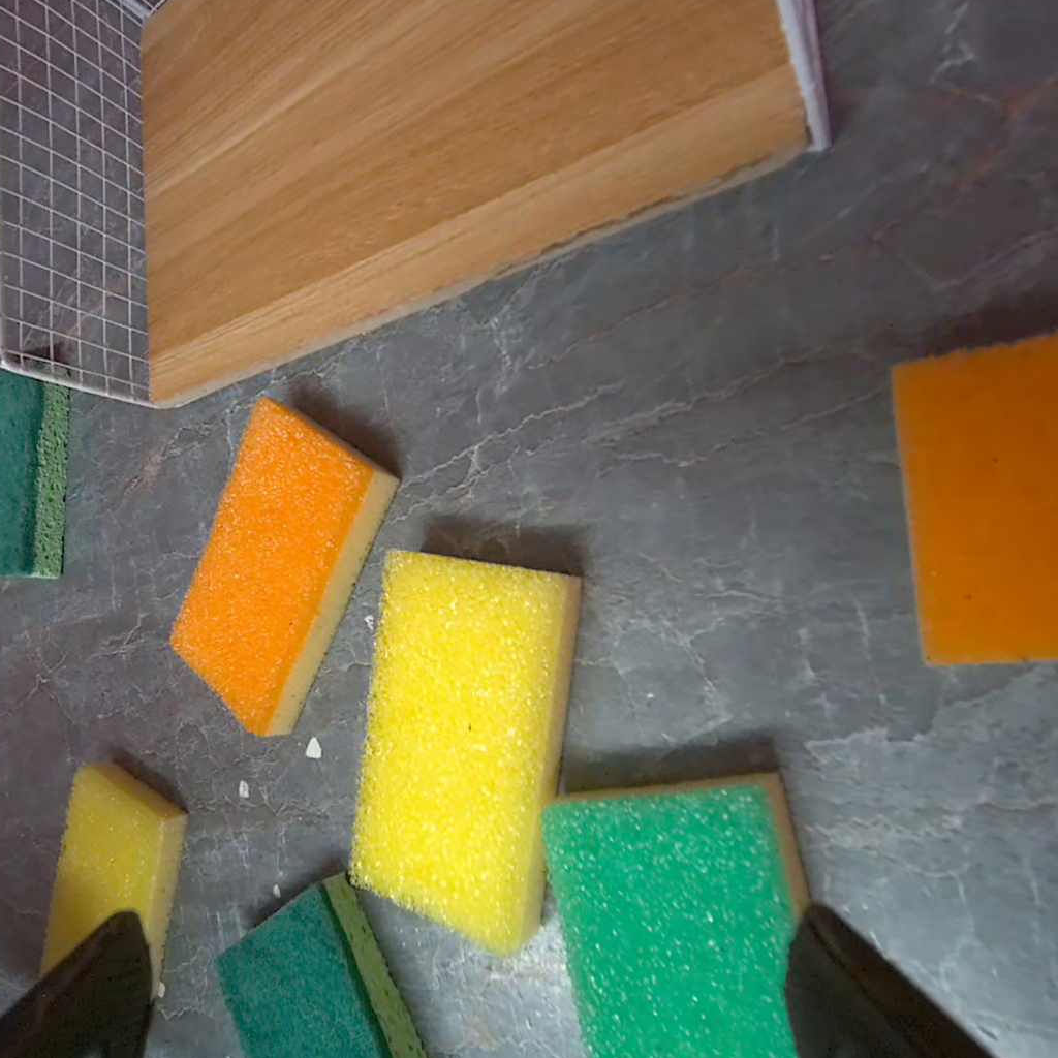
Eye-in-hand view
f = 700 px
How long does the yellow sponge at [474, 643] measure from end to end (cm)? 11.3 centimetres
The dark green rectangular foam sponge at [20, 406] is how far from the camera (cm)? 39.7 centimetres
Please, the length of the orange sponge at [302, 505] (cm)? 11.5 centimetres
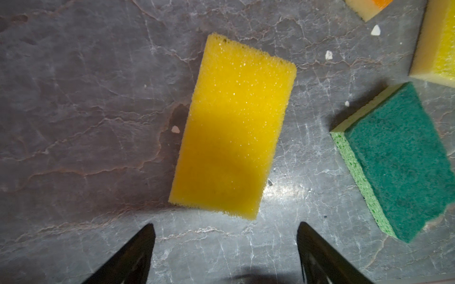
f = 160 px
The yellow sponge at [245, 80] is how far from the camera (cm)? 11.3 centimetres
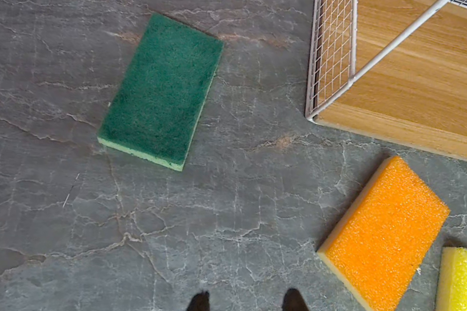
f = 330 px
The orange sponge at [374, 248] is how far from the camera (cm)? 27.3 centimetres
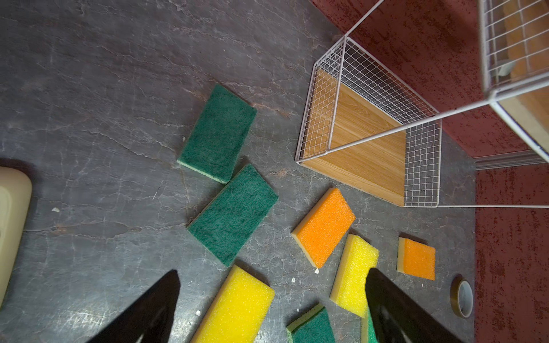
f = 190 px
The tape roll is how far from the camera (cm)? 52.2 centimetres
